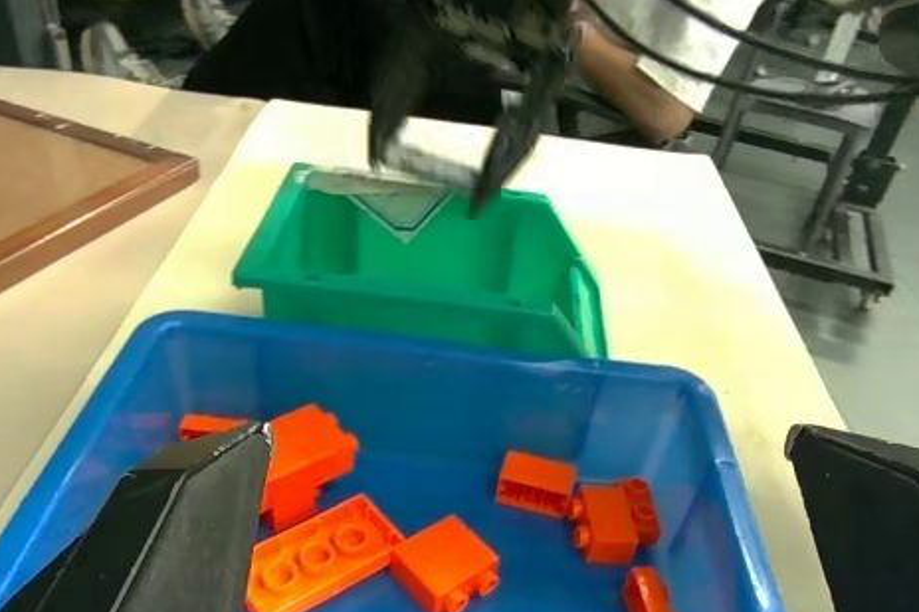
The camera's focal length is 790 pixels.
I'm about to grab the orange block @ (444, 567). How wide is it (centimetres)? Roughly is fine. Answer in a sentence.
That'd be about 3 centimetres.

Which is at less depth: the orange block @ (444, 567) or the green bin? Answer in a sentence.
The closer one is the orange block.

